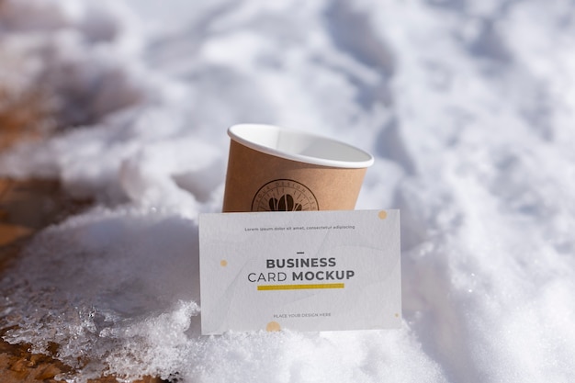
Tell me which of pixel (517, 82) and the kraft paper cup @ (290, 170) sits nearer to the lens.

the kraft paper cup @ (290, 170)

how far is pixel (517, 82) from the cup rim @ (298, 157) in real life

roughly 0.253 meters

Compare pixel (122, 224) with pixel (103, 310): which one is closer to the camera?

pixel (103, 310)

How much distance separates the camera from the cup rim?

roughly 0.422 meters

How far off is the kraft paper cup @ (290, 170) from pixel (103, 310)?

roughly 0.116 meters

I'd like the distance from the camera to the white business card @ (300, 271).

roughly 0.420 meters

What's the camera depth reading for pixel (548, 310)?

roughly 0.451 meters

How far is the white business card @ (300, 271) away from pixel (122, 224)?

roughly 0.158 meters

